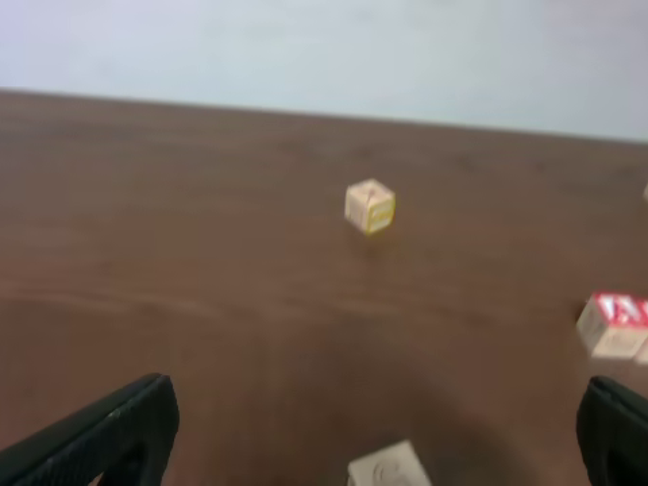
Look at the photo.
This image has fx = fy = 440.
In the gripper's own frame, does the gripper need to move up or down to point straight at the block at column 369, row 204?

down

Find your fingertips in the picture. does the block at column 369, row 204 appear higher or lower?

higher

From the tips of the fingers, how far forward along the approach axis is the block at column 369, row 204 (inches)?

10.3 inches

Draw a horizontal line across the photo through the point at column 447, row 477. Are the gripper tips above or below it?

above

